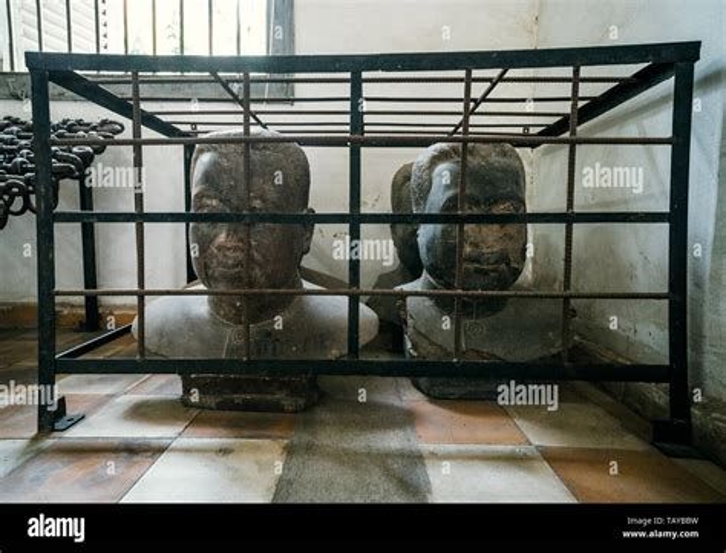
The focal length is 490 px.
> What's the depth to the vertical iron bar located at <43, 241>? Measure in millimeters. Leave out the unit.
835
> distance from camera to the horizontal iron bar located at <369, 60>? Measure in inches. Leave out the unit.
31.9
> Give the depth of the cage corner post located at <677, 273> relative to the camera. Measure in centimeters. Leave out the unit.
80.0
